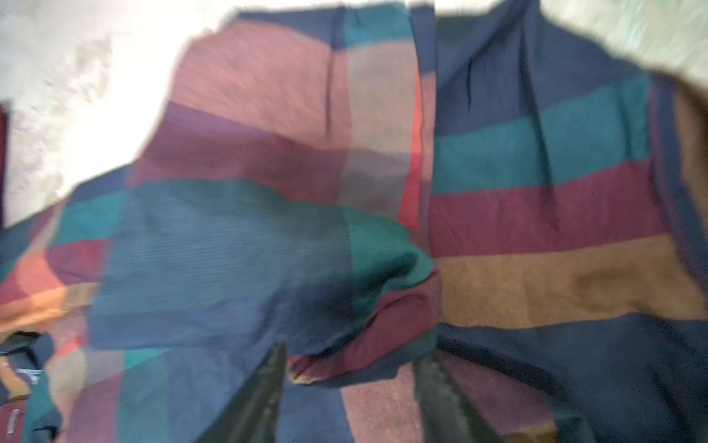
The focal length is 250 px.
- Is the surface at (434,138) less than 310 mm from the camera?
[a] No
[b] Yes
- b
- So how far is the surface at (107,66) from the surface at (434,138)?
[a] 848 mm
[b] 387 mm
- b
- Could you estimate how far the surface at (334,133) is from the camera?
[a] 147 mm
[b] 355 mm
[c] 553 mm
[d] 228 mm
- a
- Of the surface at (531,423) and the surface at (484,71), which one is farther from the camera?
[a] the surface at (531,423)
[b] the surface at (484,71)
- b
